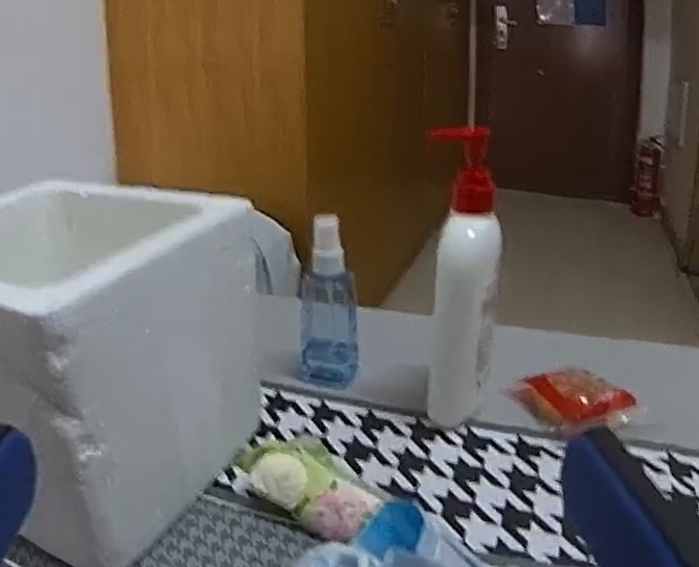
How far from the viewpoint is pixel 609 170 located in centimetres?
364.5

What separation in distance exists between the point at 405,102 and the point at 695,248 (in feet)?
4.86

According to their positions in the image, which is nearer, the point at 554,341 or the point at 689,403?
the point at 689,403

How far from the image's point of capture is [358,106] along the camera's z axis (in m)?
1.84

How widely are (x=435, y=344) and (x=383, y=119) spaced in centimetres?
177.1

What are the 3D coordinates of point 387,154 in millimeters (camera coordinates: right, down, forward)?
(132, -444, 2176)

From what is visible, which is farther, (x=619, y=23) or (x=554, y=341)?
(x=619, y=23)

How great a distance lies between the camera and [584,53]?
344.3cm

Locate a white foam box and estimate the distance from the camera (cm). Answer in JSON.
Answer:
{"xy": [89, 352], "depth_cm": 25.4}

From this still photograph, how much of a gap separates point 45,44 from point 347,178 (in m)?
0.91

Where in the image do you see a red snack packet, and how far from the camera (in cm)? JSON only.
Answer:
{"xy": [571, 398], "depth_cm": 42.6}

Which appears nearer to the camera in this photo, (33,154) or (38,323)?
(38,323)

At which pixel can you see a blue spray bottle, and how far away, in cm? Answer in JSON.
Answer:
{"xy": [326, 310], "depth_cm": 47.1}

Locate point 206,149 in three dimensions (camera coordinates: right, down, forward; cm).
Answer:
(-36.8, -34.7, 160.0)

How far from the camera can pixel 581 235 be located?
10.266 feet

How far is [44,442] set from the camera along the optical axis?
0.850 ft

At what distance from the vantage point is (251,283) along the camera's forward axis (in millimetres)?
386

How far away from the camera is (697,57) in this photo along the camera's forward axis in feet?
8.30

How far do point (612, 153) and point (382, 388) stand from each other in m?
3.60

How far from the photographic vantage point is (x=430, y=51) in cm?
264.3
